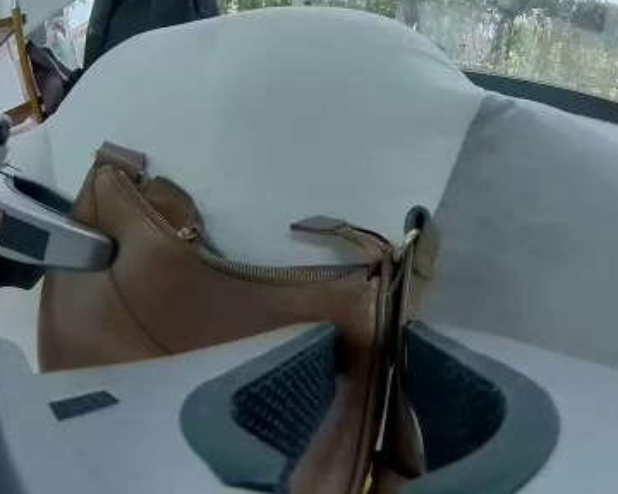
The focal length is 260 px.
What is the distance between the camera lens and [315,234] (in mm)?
167

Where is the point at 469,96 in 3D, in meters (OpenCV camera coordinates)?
(0.111, -0.105, 0.138)

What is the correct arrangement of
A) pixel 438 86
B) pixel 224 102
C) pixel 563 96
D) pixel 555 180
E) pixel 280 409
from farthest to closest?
pixel 563 96 → pixel 224 102 → pixel 438 86 → pixel 555 180 → pixel 280 409

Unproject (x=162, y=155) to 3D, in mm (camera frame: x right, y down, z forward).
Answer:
(-129, -72, 208)

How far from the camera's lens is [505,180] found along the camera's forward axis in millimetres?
125

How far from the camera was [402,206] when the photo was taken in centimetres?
15.9

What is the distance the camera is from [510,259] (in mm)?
118

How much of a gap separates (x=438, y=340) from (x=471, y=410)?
0.03m

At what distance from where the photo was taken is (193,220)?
0.581ft

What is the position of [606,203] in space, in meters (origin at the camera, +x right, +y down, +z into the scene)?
(0.173, -0.016, 0.088)

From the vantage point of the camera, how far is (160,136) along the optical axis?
208mm

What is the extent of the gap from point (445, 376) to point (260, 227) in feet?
0.47

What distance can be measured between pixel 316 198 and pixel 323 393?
114 mm

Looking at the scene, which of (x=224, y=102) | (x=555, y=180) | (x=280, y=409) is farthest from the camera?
(x=224, y=102)

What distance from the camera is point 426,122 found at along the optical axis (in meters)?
0.15

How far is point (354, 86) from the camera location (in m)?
0.15

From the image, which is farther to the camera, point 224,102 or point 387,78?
point 224,102

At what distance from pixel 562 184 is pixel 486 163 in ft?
0.17

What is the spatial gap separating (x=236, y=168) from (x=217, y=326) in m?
0.11

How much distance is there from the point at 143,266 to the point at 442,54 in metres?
0.28

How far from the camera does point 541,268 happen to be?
10.8 centimetres

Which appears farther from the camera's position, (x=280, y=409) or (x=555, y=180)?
(x=555, y=180)
